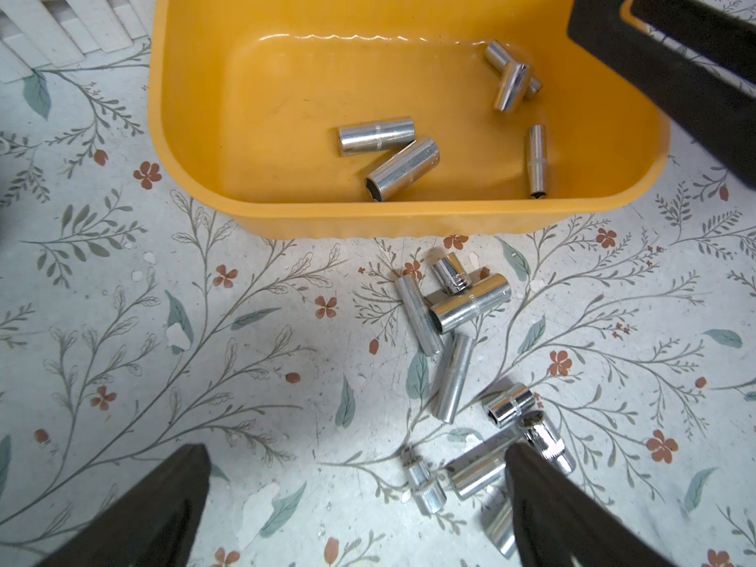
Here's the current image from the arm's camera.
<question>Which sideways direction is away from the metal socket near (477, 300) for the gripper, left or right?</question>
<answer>left</answer>
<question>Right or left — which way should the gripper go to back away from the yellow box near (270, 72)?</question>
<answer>right</answer>
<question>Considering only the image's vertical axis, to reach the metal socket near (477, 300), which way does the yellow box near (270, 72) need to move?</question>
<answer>down</answer>
